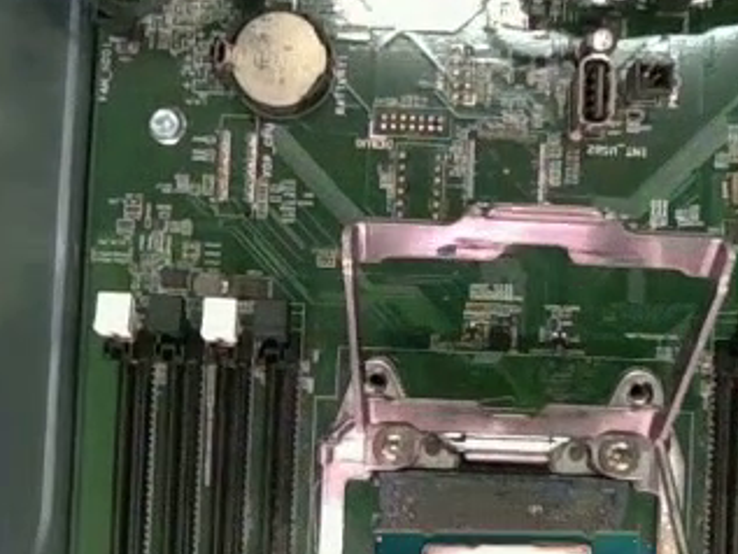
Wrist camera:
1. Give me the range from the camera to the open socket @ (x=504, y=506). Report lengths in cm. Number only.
16.3
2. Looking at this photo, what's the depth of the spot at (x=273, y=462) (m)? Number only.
0.196
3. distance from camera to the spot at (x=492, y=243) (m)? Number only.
0.143
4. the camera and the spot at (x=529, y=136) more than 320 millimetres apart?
no
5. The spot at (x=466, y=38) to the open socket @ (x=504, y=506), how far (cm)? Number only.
9.9
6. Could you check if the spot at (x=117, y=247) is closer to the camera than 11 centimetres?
no
